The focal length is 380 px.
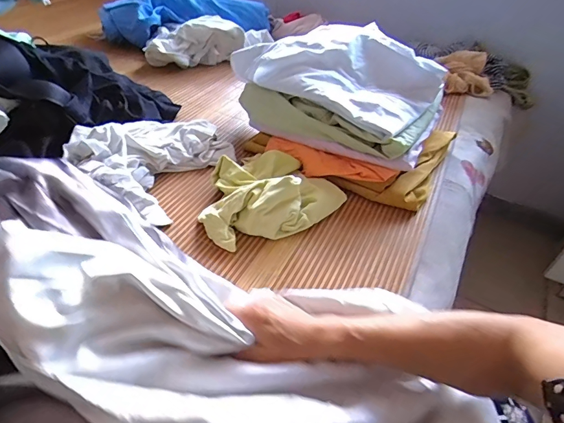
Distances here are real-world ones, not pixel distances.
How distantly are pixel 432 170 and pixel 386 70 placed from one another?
200 mm

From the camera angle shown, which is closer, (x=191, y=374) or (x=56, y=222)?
(x=191, y=374)

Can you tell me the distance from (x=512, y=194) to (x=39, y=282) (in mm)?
1448

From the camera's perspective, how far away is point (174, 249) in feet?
1.479

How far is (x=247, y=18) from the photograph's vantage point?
1.127m

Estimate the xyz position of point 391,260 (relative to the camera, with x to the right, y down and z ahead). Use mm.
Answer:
(155, 69, 558)

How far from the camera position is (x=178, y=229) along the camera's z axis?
561 mm

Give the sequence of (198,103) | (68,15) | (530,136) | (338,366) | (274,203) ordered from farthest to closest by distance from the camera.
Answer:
(68,15)
(530,136)
(198,103)
(274,203)
(338,366)

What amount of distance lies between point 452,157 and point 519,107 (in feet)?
1.711

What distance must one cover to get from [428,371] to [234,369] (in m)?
0.183

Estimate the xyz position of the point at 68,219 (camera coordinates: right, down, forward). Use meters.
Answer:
(-0.250, 0.009, 0.440)

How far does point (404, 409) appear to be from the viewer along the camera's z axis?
1.242 feet

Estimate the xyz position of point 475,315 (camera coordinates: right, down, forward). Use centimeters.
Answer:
(18.1, 9.7, 37.3)

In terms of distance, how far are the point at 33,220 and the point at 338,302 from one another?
35.2cm

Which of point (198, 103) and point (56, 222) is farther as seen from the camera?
point (198, 103)

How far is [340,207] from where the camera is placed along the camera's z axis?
61.7 centimetres

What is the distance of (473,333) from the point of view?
0.358 meters

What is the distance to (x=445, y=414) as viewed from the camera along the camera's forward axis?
0.382m

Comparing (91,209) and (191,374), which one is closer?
(191,374)

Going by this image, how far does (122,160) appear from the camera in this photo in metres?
0.587

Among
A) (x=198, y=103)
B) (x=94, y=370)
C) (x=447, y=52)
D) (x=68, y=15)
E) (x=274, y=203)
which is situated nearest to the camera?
(x=94, y=370)

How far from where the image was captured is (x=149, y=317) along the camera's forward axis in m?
0.376

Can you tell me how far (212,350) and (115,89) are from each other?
2.019 ft
